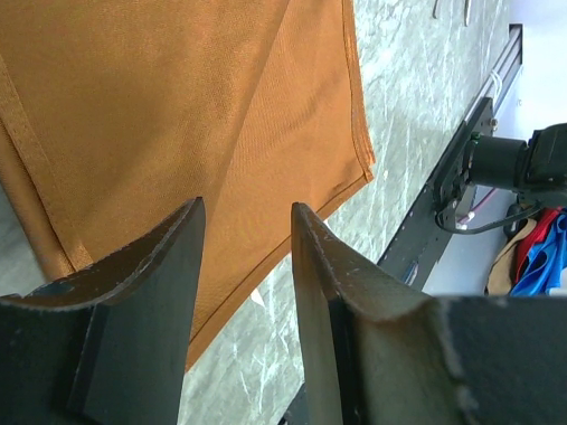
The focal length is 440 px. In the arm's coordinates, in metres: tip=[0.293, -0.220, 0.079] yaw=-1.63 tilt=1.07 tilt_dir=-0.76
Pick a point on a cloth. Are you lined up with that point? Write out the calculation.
Cloth: at (147, 49)
Going straight down, the gripper lands at: (140, 184)
Error right in the image ≈ 0.006 m
Error up in the image ≈ 0.058 m
Image right, in the arm's axes = (cos(yaw), sin(yaw)) = (cos(-1.63), sin(-1.63)) = (-0.059, -0.998)
Image up, in the arm's axes = (-sin(yaw), cos(yaw)) = (0.998, -0.059)
Move = error right × image right + error up × image up = 0.006 × (-0.059, -0.998) + 0.058 × (0.998, -0.059) = (0.058, -0.009) m
Goal = tip + move = (0.293, -0.220) + (0.058, -0.009) = (0.351, -0.229) m
Length of the move = √(0.058² + (-0.009)²) = 0.059 m
Lined up (within 0.02 m)? 0.059 ≥ 0.02, so no
